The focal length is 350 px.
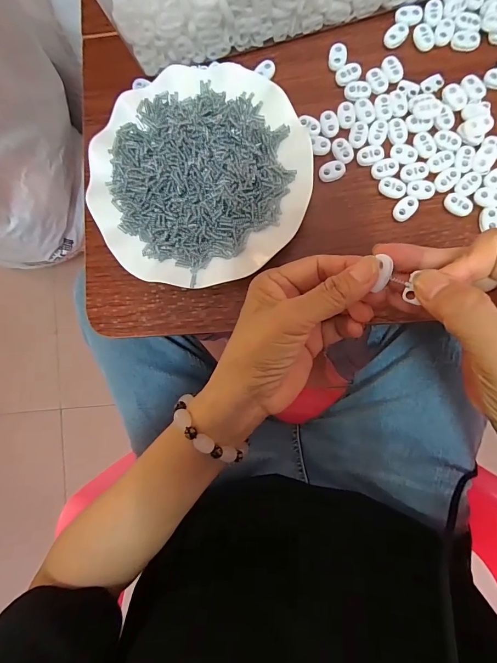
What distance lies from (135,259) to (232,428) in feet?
0.542

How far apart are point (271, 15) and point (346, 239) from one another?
7.58 inches

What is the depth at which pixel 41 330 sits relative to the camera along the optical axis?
1112mm

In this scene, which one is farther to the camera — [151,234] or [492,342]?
[151,234]

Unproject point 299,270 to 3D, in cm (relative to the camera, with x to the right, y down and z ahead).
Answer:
(3.4, -4.1, 23.4)

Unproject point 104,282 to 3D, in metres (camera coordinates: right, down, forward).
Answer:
(-0.130, -0.044, 0.316)

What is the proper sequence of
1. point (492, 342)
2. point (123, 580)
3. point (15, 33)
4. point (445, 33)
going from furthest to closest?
point (15, 33), point (445, 33), point (123, 580), point (492, 342)

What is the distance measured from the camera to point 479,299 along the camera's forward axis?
0.541 ft

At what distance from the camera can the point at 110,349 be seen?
0.397 meters

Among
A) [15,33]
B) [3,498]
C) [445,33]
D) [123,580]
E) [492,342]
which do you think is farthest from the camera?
[3,498]

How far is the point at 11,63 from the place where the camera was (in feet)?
1.564

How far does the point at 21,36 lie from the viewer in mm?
497

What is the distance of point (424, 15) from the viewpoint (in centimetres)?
30.1

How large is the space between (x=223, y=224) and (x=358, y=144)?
13.5 cm

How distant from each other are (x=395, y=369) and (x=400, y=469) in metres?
0.105

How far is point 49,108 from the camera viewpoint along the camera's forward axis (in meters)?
0.590

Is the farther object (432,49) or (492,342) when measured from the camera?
(432,49)

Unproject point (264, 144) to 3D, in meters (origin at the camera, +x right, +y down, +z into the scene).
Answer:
(0.013, -0.157, 0.294)

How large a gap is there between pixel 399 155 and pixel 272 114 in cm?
11.2

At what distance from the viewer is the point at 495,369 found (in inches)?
6.46

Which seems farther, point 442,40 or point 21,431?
point 21,431

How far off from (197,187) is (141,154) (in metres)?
0.057

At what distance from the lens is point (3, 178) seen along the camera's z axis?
54.0cm
